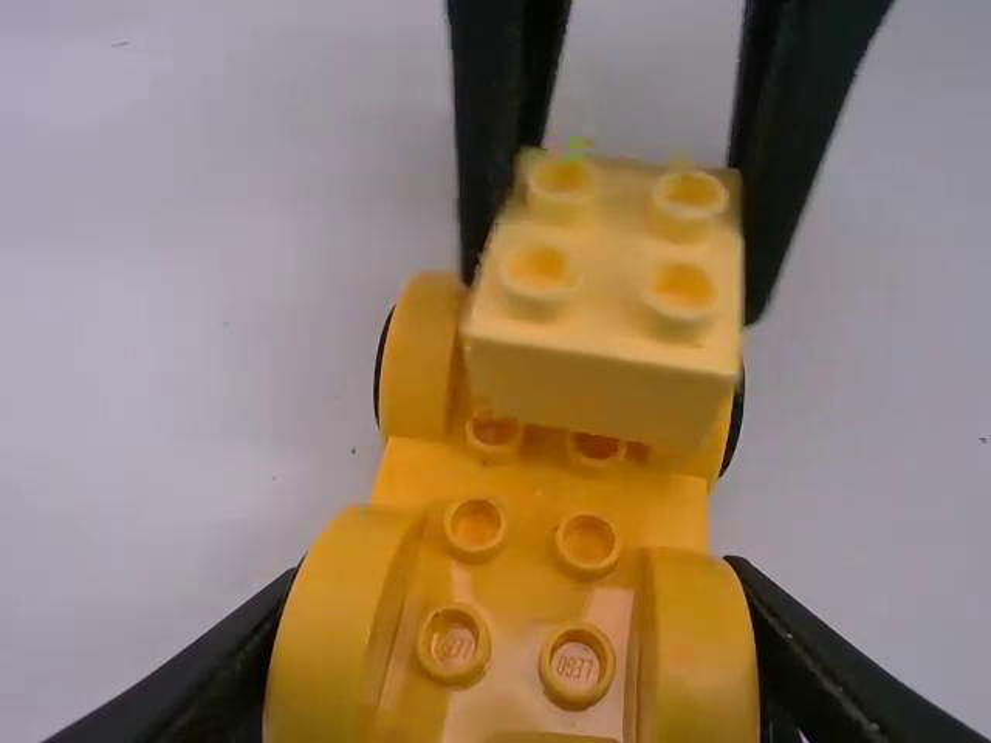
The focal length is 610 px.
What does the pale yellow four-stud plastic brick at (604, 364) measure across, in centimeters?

3.3 centimeters

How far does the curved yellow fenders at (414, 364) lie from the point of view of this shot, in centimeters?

9.5 centimeters

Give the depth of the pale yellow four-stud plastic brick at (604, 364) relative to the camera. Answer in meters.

0.073 meters

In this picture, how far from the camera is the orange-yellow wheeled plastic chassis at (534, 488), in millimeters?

92 millimeters

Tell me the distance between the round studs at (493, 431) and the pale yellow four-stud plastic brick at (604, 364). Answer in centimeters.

3.0 centimeters

